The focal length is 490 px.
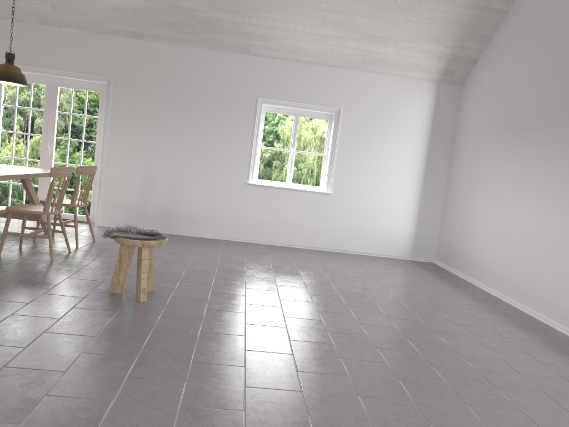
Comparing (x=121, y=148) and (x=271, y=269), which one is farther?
(x=121, y=148)

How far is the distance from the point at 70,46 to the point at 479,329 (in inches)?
242

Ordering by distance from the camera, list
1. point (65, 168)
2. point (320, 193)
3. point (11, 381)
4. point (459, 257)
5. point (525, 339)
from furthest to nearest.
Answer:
point (320, 193), point (459, 257), point (65, 168), point (525, 339), point (11, 381)

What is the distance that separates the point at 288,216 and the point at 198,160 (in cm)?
151

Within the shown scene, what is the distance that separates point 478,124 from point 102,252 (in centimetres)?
496

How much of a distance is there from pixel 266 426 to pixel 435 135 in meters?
5.90

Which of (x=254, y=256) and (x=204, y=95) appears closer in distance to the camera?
(x=254, y=256)

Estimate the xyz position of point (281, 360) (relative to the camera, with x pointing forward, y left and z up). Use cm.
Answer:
(300, 2, -89)

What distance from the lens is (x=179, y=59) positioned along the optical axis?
6840 millimetres

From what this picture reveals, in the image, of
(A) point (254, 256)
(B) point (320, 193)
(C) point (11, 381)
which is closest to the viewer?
(C) point (11, 381)

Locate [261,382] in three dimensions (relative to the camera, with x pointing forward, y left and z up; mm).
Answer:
(2660, 121, -910)

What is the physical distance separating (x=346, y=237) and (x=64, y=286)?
4.30m

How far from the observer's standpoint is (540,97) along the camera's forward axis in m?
5.19

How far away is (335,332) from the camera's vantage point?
3.65 m

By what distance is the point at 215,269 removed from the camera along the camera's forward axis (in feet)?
17.1

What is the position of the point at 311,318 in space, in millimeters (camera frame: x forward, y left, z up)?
(3911, -214, -831)

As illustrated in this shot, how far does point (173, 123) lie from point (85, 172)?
71.0 inches

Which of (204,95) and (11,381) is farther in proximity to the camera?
(204,95)

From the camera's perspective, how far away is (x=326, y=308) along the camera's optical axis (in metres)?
4.25

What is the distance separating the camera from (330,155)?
23.5 feet

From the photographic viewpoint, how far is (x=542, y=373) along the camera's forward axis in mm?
3310

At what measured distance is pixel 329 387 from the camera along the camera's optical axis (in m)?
2.70

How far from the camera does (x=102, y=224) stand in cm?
700
